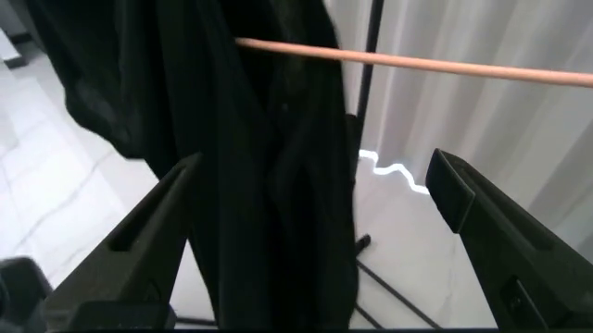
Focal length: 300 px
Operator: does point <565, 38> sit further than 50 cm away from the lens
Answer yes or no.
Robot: yes
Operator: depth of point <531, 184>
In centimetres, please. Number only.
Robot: 102.7
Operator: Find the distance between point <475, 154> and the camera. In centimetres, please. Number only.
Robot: 112.2
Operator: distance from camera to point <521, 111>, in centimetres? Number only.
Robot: 93.5
